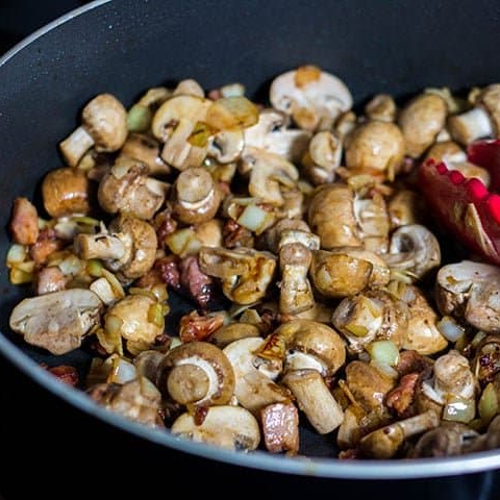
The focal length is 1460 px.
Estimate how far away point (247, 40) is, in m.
0.69
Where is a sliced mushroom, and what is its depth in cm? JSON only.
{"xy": [484, 295], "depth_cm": 60.0}
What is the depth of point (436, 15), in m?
0.68
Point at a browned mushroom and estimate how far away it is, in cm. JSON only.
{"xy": [122, 247], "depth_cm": 62.6}
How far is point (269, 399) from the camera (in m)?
0.58
